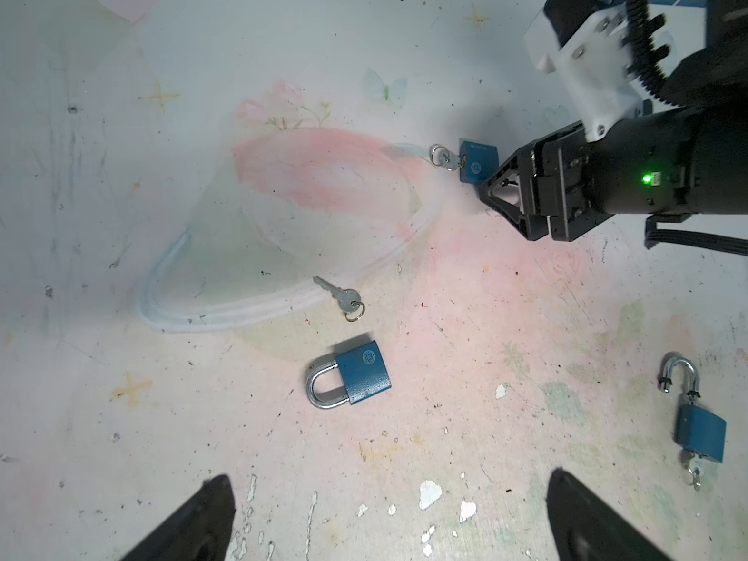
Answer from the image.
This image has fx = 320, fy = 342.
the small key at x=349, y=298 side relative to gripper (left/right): Left.
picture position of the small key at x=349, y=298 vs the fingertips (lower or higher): Higher.
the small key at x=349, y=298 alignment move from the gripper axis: Left: 3.1 centimetres, down: 3.0 centimetres.
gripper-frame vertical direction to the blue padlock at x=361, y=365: Down.
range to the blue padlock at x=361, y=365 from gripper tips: 15.5 centimetres.
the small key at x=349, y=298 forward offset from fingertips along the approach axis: 18.0 centimetres.
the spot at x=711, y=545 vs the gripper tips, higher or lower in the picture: Lower.
